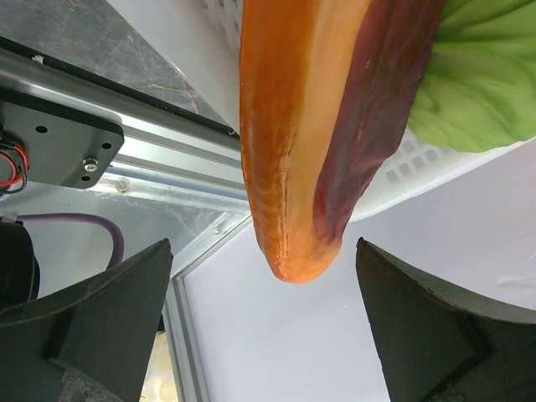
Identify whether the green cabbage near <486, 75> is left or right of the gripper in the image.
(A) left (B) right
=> B
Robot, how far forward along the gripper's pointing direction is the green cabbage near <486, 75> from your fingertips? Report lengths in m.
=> 0.03 m.
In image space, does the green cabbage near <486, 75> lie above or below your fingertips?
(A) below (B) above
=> B
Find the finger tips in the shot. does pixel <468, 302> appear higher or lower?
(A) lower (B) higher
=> A
